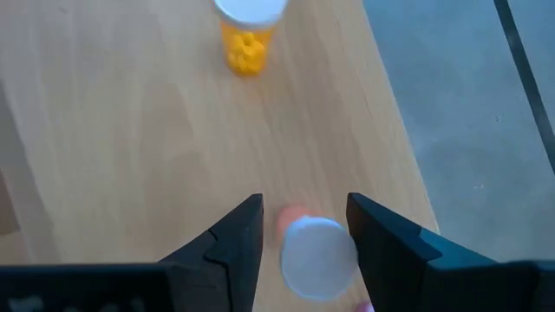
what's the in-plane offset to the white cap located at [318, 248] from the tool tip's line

Right: 0.1 cm, then down: 0.5 cm.

